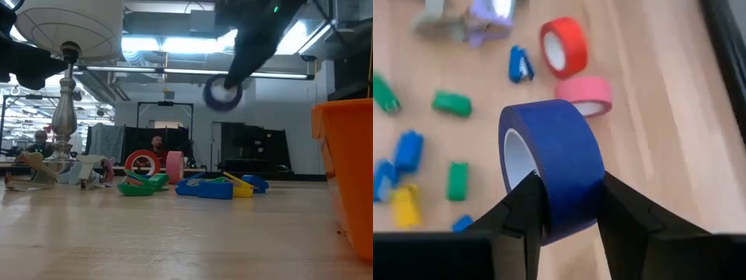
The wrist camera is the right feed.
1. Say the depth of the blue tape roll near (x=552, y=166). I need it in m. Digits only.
0.090
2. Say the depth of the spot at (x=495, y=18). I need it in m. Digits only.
0.269
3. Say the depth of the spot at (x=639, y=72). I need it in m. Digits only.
0.339
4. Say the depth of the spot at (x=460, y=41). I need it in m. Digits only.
0.285
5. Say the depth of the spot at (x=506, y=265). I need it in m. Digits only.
0.047
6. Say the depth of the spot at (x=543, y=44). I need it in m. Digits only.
0.291
